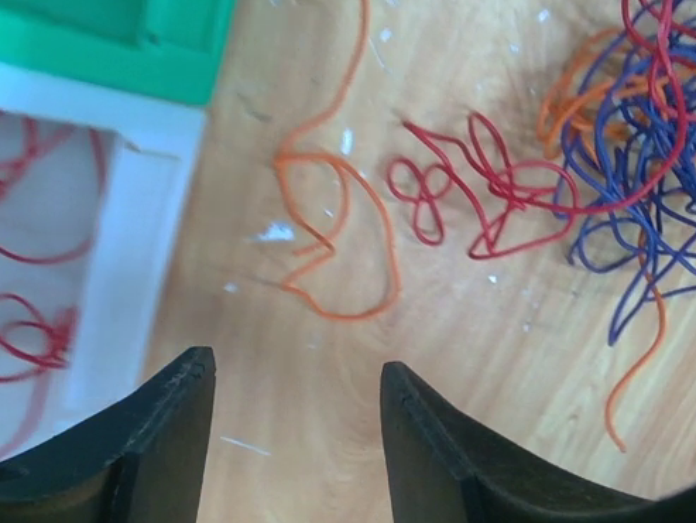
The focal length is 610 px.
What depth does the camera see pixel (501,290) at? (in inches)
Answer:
Roughly 9.7 in
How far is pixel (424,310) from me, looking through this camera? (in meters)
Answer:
Roughly 0.246 m
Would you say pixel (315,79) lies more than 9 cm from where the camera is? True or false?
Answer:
True
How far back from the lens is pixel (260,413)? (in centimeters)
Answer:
Roughly 25.1 cm
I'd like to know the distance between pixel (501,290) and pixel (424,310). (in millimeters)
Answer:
Roughly 32 mm
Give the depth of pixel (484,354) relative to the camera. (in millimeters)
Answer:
Roughly 254 mm
